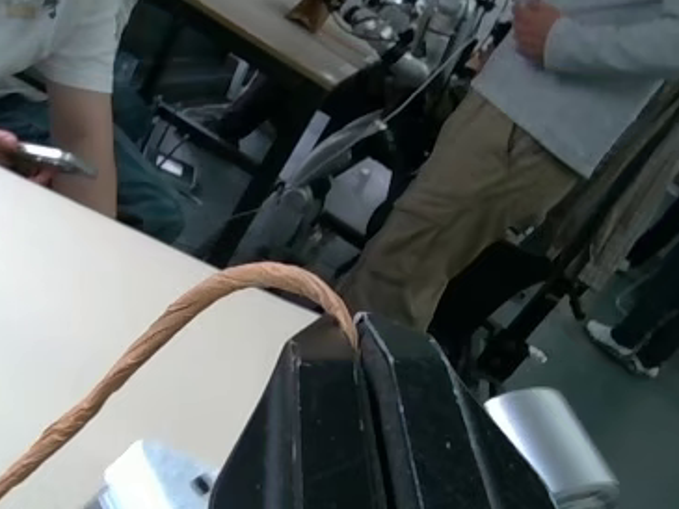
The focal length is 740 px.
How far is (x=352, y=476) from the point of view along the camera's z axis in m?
0.063

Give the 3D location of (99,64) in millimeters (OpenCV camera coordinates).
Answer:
(-295, -234, 904)

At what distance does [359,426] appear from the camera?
0.226 feet

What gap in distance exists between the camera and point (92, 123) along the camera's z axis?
925mm

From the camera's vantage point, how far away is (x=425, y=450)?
0.066 m

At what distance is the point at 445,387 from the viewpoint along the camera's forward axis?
75mm

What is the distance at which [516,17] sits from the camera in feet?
4.407

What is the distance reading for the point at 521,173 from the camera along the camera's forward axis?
1422mm

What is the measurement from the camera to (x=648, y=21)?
1215mm

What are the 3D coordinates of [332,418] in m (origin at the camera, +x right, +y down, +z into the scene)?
(-0.001, 0.016, 0.069)

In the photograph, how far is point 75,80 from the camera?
35.33 inches

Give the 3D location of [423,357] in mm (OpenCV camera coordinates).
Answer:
(9, 11, 79)
